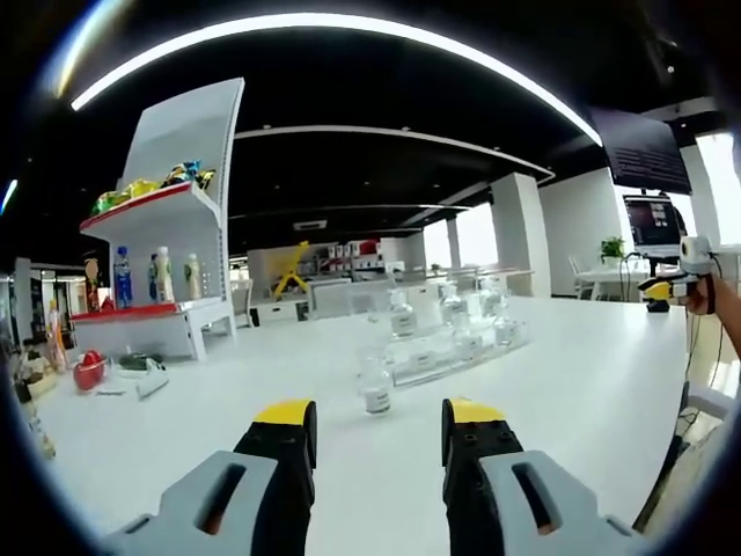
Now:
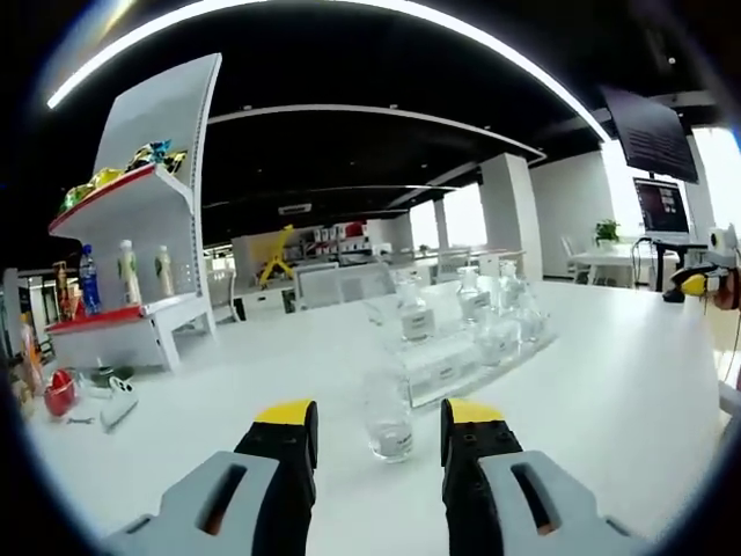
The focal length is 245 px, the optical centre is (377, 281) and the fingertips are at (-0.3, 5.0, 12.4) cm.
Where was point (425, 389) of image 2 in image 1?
[406, 373]
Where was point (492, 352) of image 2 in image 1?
[464, 349]
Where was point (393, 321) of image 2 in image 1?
[384, 320]
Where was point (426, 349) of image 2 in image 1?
[410, 343]
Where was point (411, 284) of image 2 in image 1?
[401, 293]
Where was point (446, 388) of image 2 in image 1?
[424, 373]
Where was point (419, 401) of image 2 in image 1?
[402, 382]
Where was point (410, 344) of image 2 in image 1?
[397, 339]
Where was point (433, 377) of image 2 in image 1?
[413, 363]
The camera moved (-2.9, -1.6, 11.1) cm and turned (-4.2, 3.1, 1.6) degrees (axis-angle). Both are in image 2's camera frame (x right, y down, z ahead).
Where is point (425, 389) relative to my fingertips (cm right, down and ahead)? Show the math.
Same point in image 1: (406, 373)
Lens distortion: too large to triangulate
Depth by eye ≈ 28.3 cm
Right of the camera ≈ 6.0 cm
Down from the camera ≈ 13.6 cm
Offset = (right, down, depth) − fingertips = (6.0, 13.6, 28.3) − (-0.3, 5.0, 12.4) = (6.3, 8.6, 15.9) cm
Is that point where the fingertips would close? no
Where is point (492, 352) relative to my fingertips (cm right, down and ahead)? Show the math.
Same point in image 1: (464, 349)
Lens distortion: too large to triangulate
Depth by eye ≈ 32.1 cm
Right of the camera ≈ 16.9 cm
Down from the camera ≈ 10.4 cm
Offset = (right, down, depth) − fingertips = (16.9, 10.4, 32.1) − (-0.3, 5.0, 12.4) = (17.2, 5.4, 19.7) cm
Is that point where the fingertips would close? no
